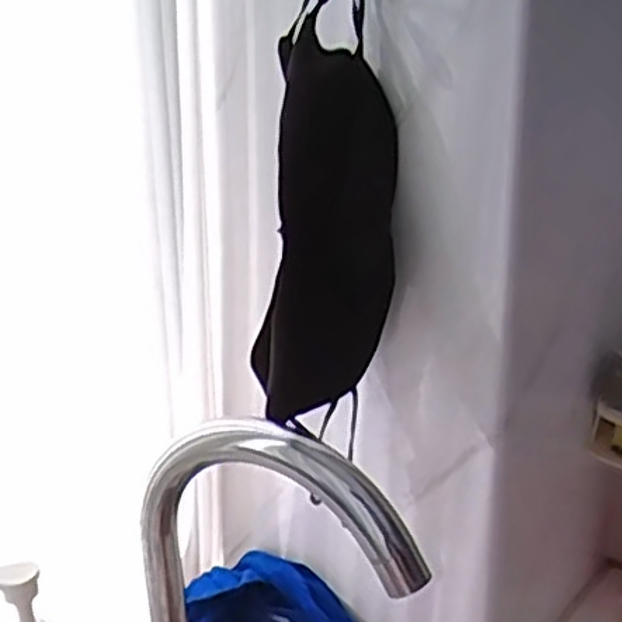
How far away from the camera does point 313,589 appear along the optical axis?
672 millimetres

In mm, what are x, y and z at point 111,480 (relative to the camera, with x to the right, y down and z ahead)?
(-165, 141, 687)

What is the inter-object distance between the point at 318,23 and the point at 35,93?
0.733 feet

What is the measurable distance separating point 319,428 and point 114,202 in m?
0.225

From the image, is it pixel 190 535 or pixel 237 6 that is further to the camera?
pixel 190 535

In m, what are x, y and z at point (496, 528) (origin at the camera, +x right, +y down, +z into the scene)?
(0.129, 0.152, 0.587)

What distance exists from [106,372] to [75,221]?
124 millimetres

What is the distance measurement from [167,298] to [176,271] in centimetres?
2.2

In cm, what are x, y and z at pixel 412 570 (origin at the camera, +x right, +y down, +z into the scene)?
(4.8, 12.3, 39.7)

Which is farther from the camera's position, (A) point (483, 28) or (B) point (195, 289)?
(B) point (195, 289)

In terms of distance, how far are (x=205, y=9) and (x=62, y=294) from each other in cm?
24.2

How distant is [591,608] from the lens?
718 mm

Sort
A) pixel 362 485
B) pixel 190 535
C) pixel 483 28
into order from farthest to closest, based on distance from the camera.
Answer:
pixel 190 535 → pixel 483 28 → pixel 362 485

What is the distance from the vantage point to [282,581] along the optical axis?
66.0 cm

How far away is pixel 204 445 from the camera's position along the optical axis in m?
0.443

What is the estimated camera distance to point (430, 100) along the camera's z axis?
513 millimetres

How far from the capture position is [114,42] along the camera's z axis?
1.895ft

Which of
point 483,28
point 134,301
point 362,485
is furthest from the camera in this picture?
point 134,301

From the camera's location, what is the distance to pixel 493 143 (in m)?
0.502

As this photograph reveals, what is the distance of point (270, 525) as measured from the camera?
72.3 cm

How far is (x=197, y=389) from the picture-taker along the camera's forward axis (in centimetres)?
68.2

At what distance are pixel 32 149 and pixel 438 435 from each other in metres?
0.367
